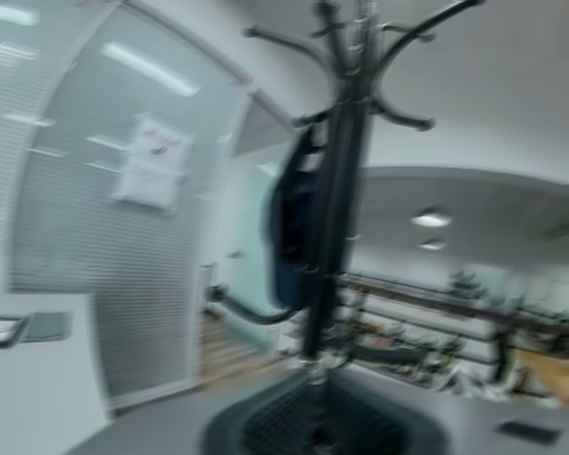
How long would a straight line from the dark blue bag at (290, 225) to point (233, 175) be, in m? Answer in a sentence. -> The dark blue bag at (290, 225) and point (233, 175) sit about 2.81 meters from each other.
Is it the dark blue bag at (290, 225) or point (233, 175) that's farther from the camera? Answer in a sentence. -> Between the dark blue bag at (290, 225) and point (233, 175), the object deeper in the scene is point (233, 175).
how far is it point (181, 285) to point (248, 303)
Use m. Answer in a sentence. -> distance from point (181, 285) to point (248, 303) is roughly 1.16 meters
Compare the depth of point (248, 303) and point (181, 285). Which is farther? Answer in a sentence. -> Comparing how far point (248, 303) and point (181, 285) are from the camera, the farther is point (248, 303).
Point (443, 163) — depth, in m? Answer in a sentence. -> The distance between the camera and point (443, 163) comes out to 1.38 meters.
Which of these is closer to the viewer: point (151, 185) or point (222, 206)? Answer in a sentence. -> Looking at point (151, 185) and point (222, 206), the camera sits closer to point (151, 185).
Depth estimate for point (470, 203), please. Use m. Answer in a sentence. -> Seen from the camera, point (470, 203) lies at a depth of 2.26 meters.
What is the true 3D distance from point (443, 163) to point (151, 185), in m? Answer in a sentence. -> Point (443, 163) and point (151, 185) are 2.11 meters apart.
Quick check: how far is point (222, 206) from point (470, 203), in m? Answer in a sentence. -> The estimated distance from point (470, 203) to point (222, 206) is 3.67 meters.
